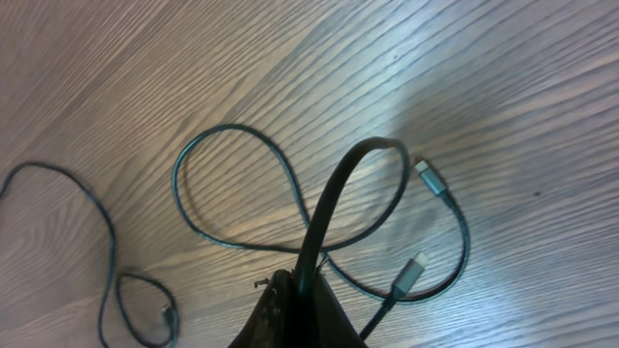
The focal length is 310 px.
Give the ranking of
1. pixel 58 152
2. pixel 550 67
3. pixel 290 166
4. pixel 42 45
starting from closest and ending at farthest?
pixel 550 67 < pixel 290 166 < pixel 42 45 < pixel 58 152

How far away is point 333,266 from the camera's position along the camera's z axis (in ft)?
0.963

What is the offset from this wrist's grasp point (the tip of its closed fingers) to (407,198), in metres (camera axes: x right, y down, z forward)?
(0.083, -0.014, 0.161)

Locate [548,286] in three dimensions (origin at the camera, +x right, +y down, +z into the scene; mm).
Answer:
(184, 87, 236)

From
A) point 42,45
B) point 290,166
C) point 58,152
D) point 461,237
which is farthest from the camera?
point 58,152

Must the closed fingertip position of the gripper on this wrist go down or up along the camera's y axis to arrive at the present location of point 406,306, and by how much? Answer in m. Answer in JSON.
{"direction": "down", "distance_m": 0.086}

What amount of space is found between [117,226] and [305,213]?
25.1 cm

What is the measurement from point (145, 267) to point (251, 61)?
0.933ft

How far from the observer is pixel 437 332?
0.276 m

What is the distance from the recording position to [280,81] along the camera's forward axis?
268 millimetres

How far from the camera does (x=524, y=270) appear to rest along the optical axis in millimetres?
239

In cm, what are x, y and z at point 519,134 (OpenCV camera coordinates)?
(15.0, -2.7, 21.9)

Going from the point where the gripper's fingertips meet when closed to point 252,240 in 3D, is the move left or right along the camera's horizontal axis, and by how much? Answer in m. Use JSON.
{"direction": "left", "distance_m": 0.054}

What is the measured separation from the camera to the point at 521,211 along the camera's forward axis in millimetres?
230

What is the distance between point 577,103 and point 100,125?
0.438m

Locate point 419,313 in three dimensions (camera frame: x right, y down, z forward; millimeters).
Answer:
(100, 126, 277)

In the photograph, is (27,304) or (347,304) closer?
(347,304)

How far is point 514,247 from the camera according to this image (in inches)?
9.35

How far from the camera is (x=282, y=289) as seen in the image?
0.077 metres

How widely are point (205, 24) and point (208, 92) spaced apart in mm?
59

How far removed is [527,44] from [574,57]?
28 millimetres

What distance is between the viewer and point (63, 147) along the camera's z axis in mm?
383

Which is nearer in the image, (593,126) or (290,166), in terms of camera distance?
(593,126)

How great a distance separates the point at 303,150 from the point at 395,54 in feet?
0.349

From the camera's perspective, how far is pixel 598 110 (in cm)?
20.1

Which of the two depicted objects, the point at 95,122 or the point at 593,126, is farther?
the point at 95,122

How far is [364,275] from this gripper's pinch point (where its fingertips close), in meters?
0.207
